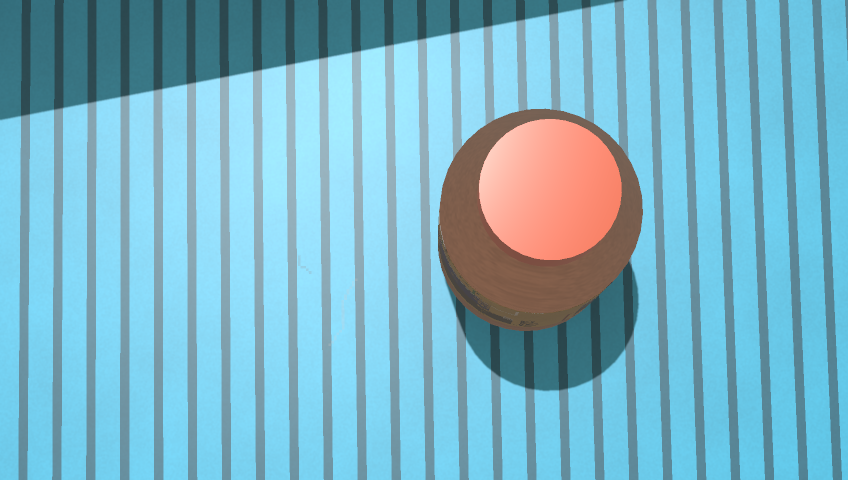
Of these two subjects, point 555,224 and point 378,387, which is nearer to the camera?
point 555,224

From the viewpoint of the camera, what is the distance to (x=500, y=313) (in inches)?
17.75

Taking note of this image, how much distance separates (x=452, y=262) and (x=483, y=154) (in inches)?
1.22

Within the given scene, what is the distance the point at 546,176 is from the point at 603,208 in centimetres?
1.4

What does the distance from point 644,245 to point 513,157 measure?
0.106 metres

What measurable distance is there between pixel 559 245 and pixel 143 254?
142 millimetres

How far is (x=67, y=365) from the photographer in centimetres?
48.9

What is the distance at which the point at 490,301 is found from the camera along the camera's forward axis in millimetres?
434

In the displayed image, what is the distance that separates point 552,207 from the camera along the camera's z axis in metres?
0.395

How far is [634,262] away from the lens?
0.492m

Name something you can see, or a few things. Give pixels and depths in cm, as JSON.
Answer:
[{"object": "bottle", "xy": [537, 218], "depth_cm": 39.4}]

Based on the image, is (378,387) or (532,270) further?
(378,387)

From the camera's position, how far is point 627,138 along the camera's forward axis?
49.6 cm

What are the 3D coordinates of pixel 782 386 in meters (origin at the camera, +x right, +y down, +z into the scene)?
(0.093, 0.038, 0.488)

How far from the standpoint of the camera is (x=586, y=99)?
49.7cm

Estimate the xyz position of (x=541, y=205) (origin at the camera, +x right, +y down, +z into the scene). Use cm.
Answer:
(2.5, -0.7, 39.5)

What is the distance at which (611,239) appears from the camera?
0.412 metres

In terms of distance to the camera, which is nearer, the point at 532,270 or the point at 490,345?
the point at 532,270
